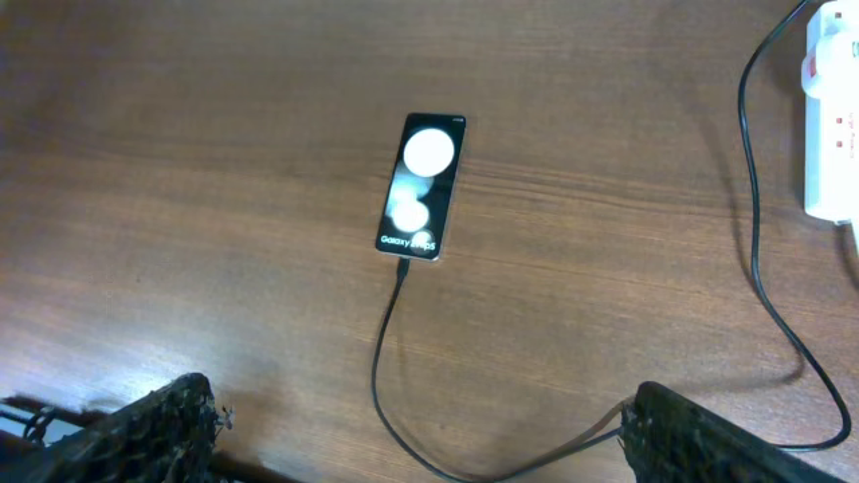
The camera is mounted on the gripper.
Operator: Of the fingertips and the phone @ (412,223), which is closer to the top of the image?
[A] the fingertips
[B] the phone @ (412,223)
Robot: [B]
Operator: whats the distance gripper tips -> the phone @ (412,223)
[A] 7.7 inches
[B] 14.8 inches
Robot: [B]
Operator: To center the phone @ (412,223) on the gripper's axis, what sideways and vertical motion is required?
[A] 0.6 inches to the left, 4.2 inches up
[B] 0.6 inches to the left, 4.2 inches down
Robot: [B]
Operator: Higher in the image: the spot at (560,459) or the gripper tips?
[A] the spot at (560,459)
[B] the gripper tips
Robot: [B]
